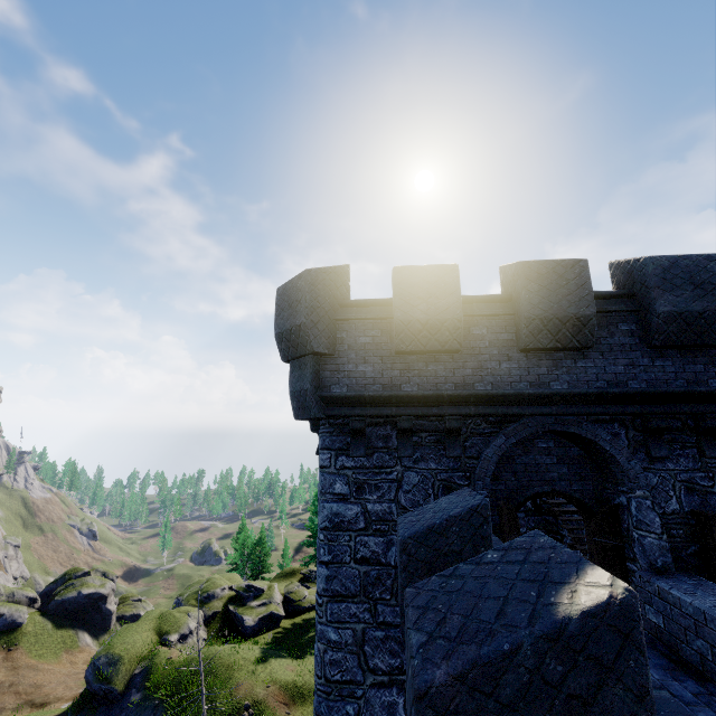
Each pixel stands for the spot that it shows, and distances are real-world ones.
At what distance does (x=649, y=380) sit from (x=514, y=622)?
7050mm

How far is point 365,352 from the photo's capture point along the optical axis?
7.71 metres

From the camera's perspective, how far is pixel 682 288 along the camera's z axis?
273 inches

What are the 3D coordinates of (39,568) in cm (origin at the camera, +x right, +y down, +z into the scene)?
(-6596, 4370, 7419)

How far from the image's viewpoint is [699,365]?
7.08 m

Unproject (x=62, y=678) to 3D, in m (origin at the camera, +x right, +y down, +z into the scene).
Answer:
(-22.37, 24.23, 27.06)

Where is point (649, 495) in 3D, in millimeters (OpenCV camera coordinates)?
(5708, 2684, 7012)

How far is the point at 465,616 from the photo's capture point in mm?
2377

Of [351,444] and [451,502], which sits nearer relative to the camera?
[451,502]

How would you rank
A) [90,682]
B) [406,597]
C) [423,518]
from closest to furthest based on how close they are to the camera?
[406,597]
[423,518]
[90,682]

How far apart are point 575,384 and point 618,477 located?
7.37 feet

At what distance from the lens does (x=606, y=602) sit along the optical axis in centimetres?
197

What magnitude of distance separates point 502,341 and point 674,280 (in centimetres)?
339

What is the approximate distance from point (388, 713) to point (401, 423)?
5.30 metres

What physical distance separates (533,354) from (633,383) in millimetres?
1967

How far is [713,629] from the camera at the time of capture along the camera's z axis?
5180mm

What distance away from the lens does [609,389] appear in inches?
278

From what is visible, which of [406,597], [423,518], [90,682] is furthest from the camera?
[90,682]

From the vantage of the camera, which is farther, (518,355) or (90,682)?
(90,682)

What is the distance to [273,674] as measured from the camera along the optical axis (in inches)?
760

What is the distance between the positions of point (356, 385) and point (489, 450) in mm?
3077

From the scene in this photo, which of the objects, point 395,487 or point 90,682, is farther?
point 90,682

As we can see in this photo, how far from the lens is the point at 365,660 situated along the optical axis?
686 centimetres
